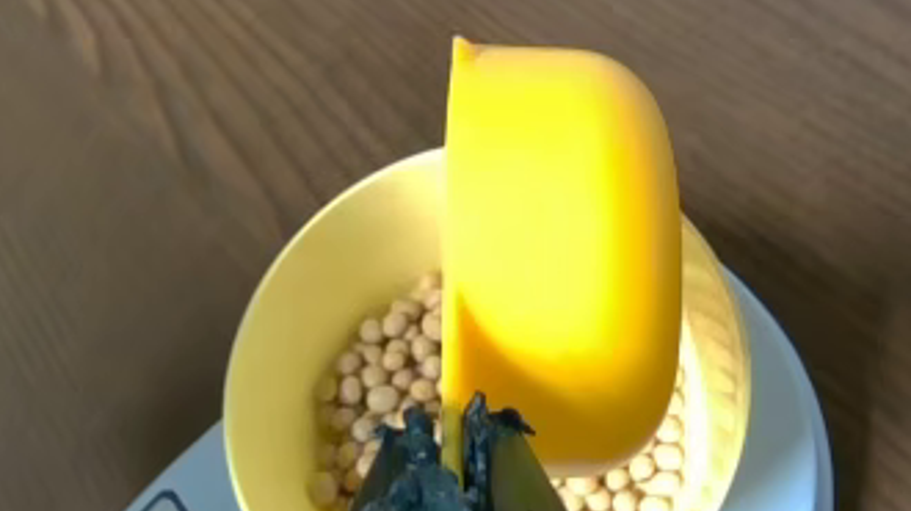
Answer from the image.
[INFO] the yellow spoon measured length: 5.6 cm
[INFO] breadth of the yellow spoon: 3.1 cm
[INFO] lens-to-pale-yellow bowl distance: 24.0 cm
